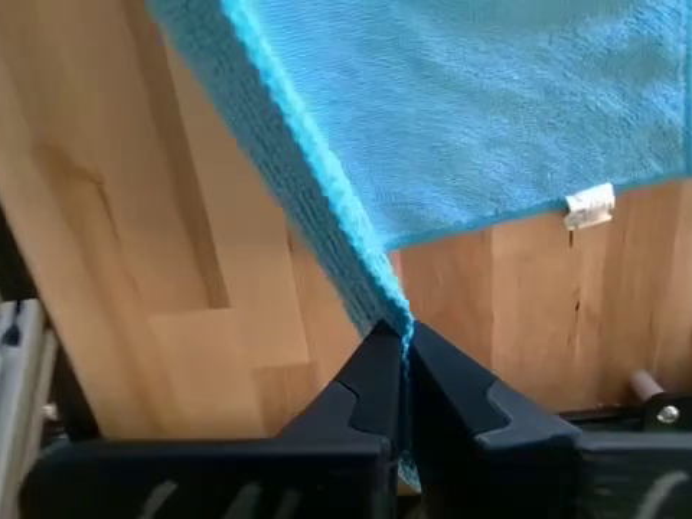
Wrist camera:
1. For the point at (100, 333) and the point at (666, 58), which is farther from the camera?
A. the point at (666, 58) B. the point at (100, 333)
B. the point at (100, 333)
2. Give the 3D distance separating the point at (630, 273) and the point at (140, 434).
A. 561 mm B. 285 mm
B. 285 mm
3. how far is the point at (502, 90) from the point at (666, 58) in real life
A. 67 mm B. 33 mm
A. 67 mm
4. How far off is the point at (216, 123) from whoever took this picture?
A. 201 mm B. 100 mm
A. 201 mm
